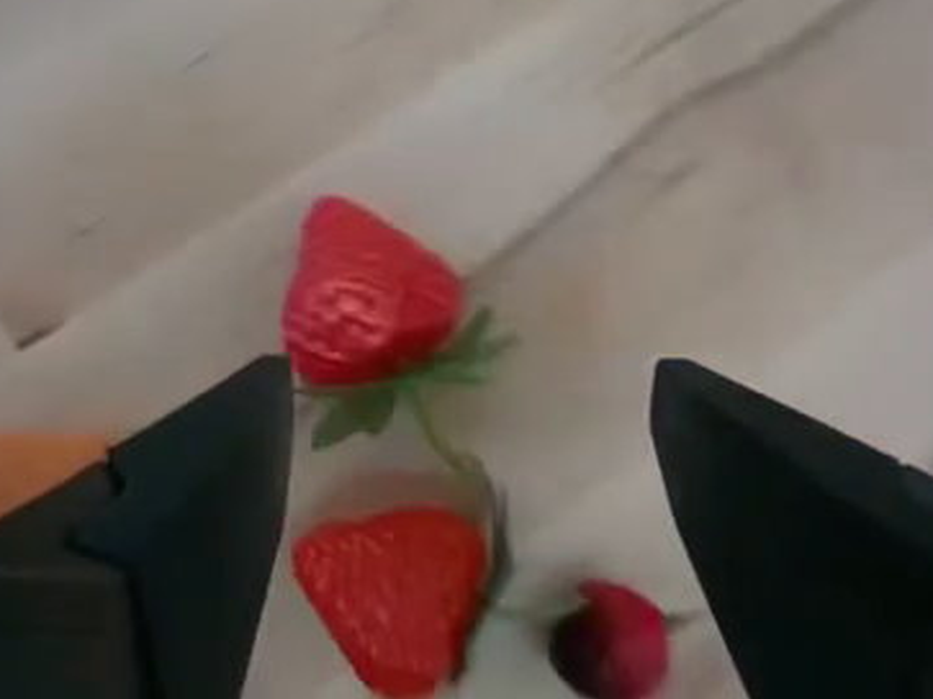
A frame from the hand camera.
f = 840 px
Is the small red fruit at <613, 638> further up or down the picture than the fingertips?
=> The small red fruit at <613, 638> is further down in the picture.
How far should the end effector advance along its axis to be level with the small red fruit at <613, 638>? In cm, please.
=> 3 centimeters from the fingertips.
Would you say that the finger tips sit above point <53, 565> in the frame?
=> Yes.
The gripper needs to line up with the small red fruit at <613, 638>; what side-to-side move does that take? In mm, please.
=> 30 millimeters right, roughly.
